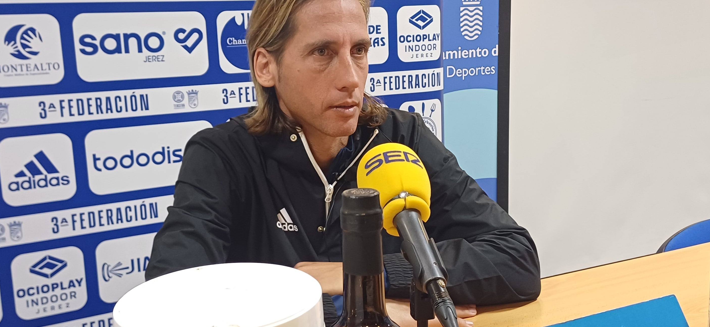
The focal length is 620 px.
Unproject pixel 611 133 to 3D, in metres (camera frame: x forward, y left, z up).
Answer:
(3.13, -1.28, 0.15)

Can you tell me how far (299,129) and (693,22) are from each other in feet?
8.33

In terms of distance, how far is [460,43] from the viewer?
2.65 m

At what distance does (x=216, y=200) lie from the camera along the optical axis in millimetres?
1537

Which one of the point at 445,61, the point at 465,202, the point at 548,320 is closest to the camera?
the point at 548,320

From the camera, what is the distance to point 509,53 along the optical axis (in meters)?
2.77

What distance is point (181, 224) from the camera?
1.43 m

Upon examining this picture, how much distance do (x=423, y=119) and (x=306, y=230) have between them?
3.56 feet

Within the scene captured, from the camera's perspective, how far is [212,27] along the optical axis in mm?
2182

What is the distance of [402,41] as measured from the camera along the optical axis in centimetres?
248

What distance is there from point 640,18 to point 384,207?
2755 mm

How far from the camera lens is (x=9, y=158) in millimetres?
1960

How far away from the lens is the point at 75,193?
207 centimetres

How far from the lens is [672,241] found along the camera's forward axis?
1.81 meters

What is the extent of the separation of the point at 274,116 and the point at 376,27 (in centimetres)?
91

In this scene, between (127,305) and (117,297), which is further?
(117,297)

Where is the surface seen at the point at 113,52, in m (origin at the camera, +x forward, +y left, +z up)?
(2.05, 0.81, 0.37)

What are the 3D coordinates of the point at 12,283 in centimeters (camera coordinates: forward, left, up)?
(201, 112, -39)

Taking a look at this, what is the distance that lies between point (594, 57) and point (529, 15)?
445 millimetres

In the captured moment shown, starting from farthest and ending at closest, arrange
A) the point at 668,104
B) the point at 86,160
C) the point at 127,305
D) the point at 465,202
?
the point at 668,104
the point at 86,160
the point at 465,202
the point at 127,305

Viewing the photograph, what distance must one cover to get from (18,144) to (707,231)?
6.97ft

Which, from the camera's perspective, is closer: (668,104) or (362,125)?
(362,125)
